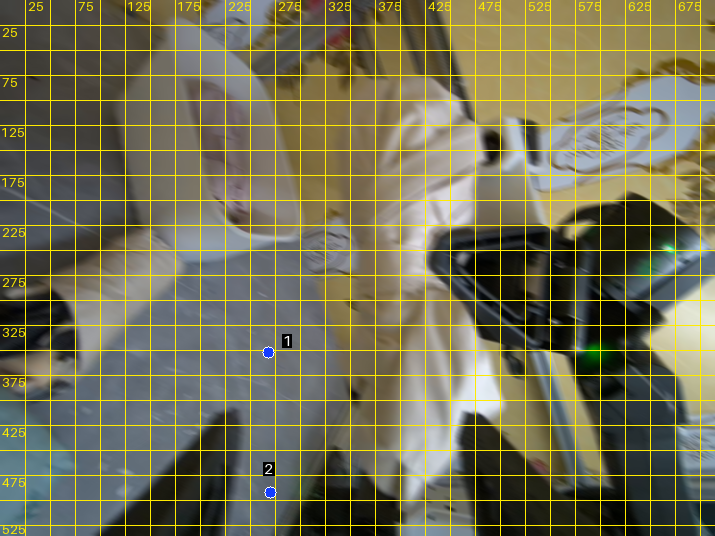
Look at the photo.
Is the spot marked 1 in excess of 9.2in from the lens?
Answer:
yes
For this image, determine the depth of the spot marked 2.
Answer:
16.5in
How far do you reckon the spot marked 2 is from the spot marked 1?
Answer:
7.0in
